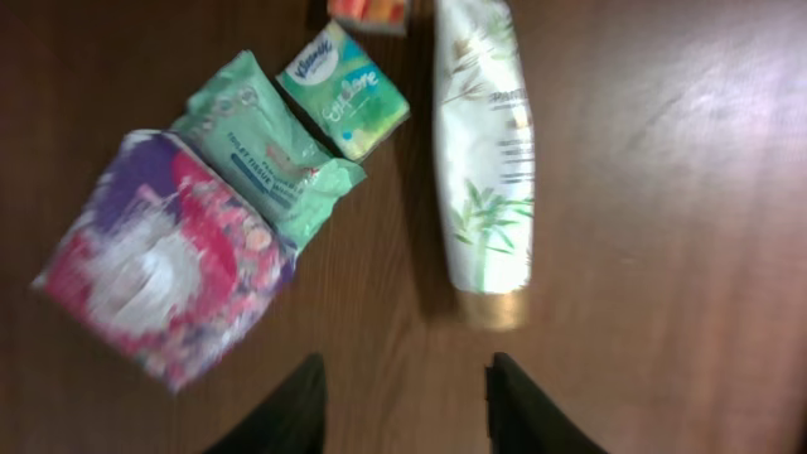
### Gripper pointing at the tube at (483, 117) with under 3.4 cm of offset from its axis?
no

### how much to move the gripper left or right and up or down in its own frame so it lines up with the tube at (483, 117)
right: 4.9 cm; up: 2.8 cm

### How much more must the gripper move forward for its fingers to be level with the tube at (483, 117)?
17.6 cm

